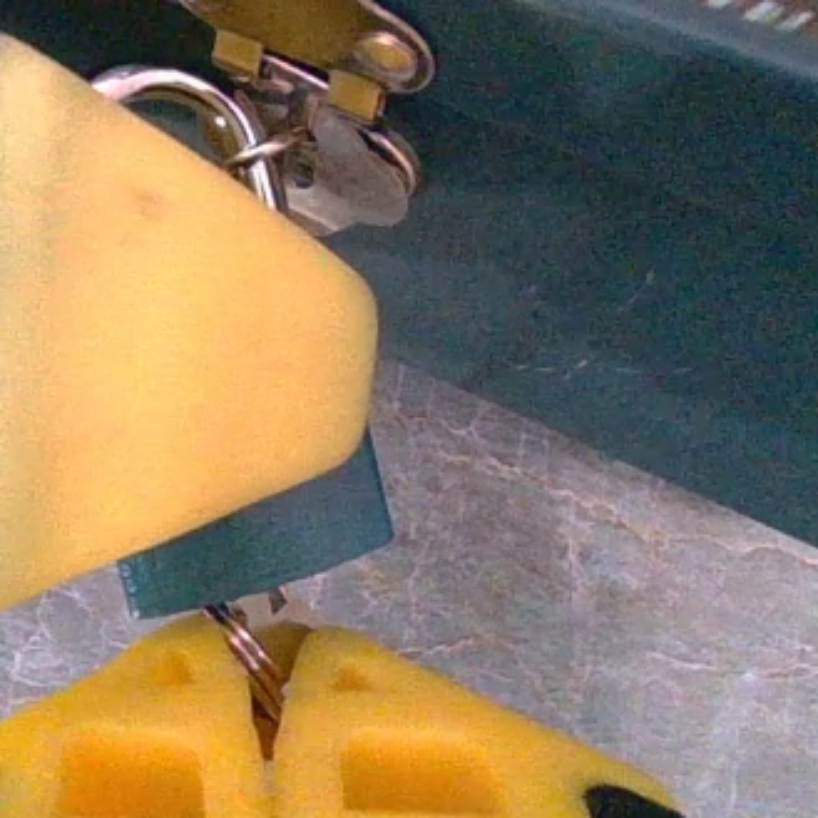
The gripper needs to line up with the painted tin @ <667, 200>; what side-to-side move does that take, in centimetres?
Right 3.2 cm
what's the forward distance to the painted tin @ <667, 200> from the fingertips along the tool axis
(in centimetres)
0.9 cm
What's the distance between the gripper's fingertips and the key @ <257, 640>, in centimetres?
1.0 cm
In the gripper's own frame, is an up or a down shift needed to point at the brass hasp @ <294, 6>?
Up
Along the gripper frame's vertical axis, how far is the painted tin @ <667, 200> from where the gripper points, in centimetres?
Up 4.5 cm
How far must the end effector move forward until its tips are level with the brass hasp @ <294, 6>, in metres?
0.013 m
